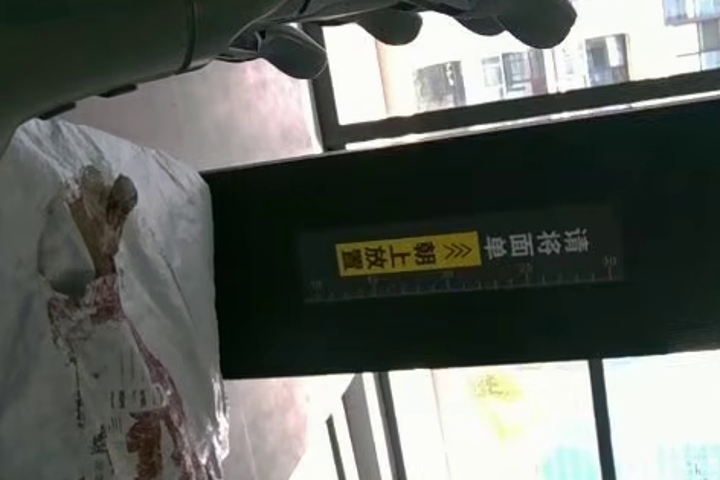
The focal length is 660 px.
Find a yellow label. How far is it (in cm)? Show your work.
Position in the image: (438, 252)
Endpoints: (337, 261), (480, 249)
Apparent size = √((480 − 337)² + (261 − 249)²) = 144 px
Physical size ≈ 8.3 cm
Depth = focal length × physical size / apparent size = 660 × 8.3 / 144 = 38.0 cm
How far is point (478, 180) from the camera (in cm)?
35.9
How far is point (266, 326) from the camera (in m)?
0.398
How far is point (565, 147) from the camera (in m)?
0.346
